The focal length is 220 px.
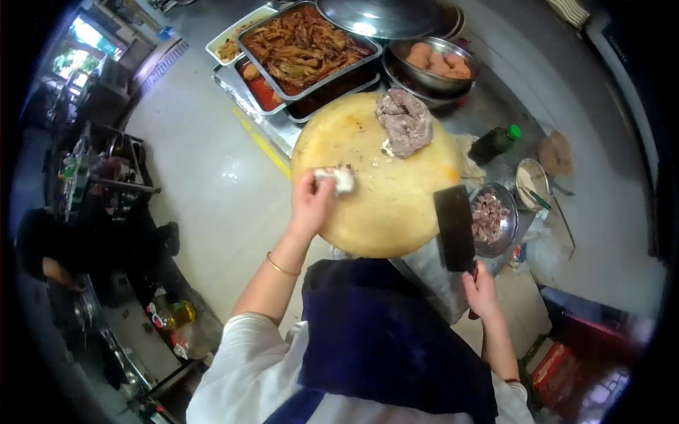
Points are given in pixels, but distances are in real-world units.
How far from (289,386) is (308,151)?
46.5 centimetres

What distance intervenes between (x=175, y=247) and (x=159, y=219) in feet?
0.948

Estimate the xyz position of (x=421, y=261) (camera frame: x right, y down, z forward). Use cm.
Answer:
(21.2, 12.6, 53.1)

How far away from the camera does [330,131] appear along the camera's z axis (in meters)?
0.506

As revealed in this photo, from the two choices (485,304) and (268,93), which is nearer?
(485,304)

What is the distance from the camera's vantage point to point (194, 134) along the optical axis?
1181 millimetres

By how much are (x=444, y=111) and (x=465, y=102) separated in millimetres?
96

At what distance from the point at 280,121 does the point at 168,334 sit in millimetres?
1641

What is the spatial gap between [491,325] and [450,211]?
25.6 centimetres

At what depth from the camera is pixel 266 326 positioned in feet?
0.943

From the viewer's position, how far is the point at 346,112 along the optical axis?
1.663 feet

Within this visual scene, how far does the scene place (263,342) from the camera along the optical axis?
0.810 feet

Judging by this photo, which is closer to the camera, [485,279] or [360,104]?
[485,279]

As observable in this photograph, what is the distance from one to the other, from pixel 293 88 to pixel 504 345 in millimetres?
710

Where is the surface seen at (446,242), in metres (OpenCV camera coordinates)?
(0.247, 0.068, 0.461)

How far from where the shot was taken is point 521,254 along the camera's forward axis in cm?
78.0

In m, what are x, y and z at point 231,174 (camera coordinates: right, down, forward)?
(-0.735, -0.264, 1.335)

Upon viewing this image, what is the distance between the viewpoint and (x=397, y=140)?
18.14 inches

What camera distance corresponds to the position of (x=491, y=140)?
0.422m

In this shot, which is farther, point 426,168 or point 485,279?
point 426,168

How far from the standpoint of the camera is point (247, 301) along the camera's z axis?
0.333 meters
